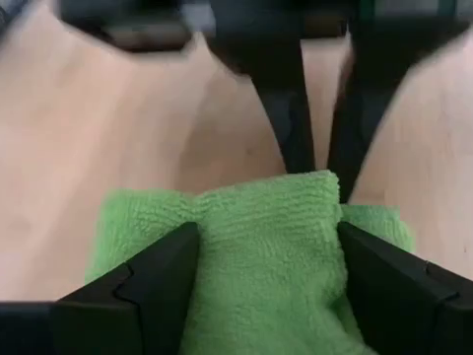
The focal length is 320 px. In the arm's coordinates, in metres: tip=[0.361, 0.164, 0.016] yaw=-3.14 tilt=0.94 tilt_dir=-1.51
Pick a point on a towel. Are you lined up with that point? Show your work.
Towel: pixel (262, 248)
Going straight down, the gripper lands at: (273, 233)
Error right in the image ≈ -0.004 m
Error up in the image ≈ -0.008 m
Image right, in the arm's axes = (cos(yaw), sin(yaw)) = (cos(-3.14), sin(-3.14)) = (-1.000, -0.002)
Image up, in the arm's axes = (-sin(yaw), cos(yaw)) = (0.002, -1.000)
Move = error right × image right + error up × image up = -0.004 × (-1.000, -0.002) + (-0.008) × (0.002, -1.000) = (0.004, 0.008) m
New position = tip + move = (0.361, 0.164) + (0.004, 0.008) = (0.365, 0.172) m
Length of the move = √(0.004² + 0.008²) = 0.009 m
Lined up (within 0.02 m)? 0.009 < 0.02, so yes
